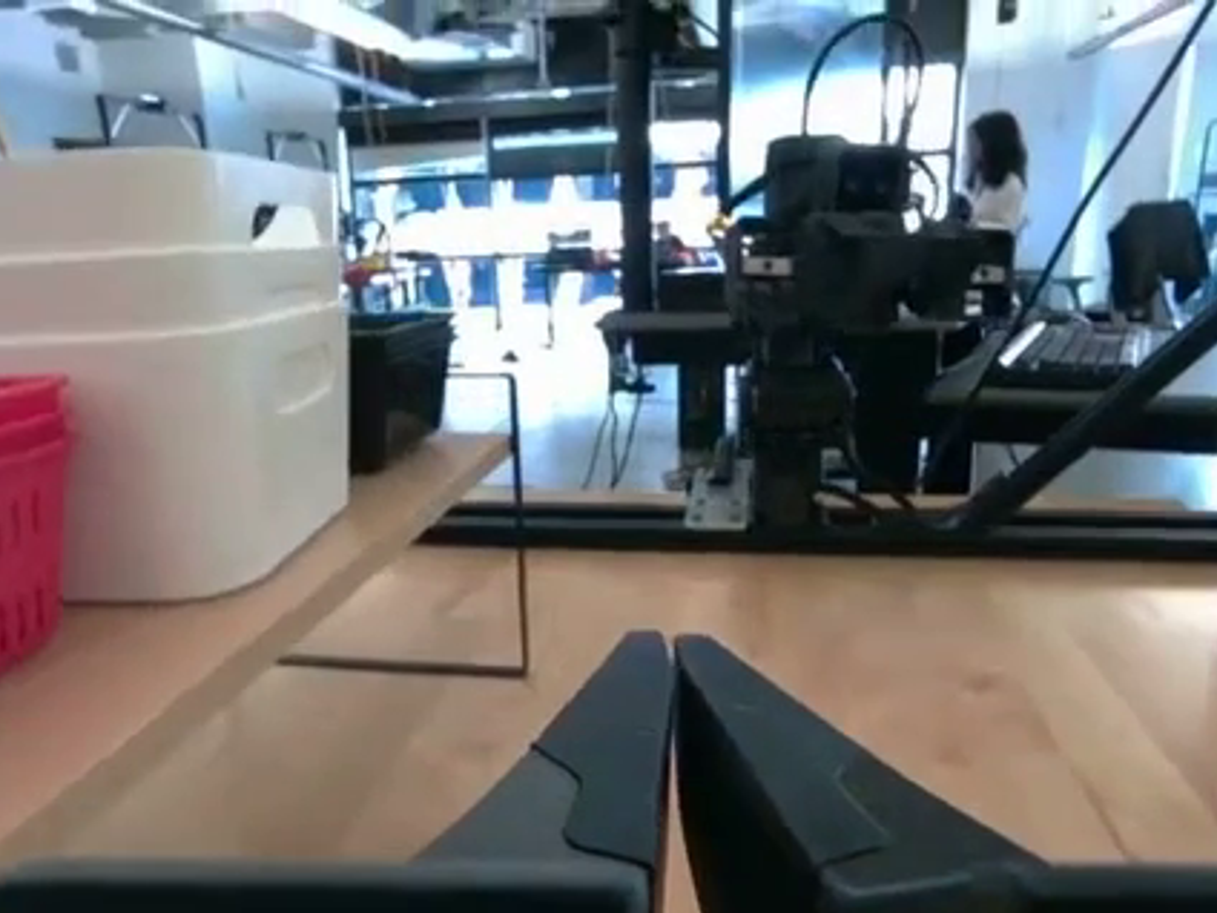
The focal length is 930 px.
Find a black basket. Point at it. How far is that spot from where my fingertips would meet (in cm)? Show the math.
Where the fingertips would meet: pixel (661, 687), depth ≈ 11.0 cm
Black basket: pixel (400, 343), depth ≈ 43.1 cm
Ahead = object depth - fingertip depth = 43.1 - 11.0 = 32.1 cm
Right of the fingertips ≈ -9.1 cm
Down from the fingertips ≈ -10.4 cm
Distance = √(ahead² + right² + down²) = √(32.1² + (-9.1)² + (-10.4)²) = 34.9 cm
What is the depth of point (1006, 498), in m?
0.746
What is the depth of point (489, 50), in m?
4.355
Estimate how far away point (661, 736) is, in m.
0.083
